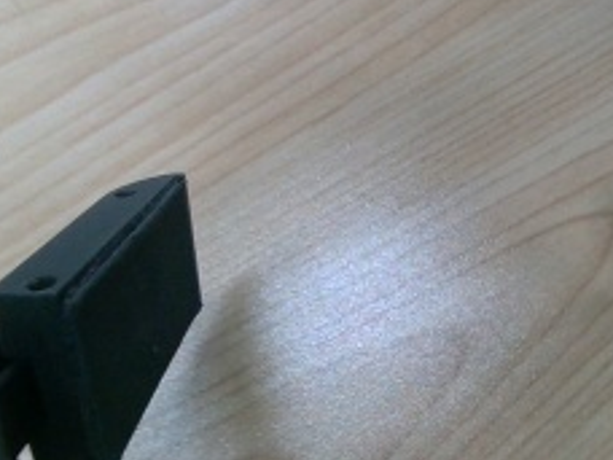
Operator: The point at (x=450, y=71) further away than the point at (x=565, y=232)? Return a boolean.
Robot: True
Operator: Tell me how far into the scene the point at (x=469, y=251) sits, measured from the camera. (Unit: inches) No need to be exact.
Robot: 4 inches.
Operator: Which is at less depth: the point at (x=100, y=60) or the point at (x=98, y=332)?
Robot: The point at (x=98, y=332).
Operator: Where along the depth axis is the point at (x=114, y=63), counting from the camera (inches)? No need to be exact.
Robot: 6 inches.
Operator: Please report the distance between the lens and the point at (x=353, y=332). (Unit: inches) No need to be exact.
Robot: 4 inches.
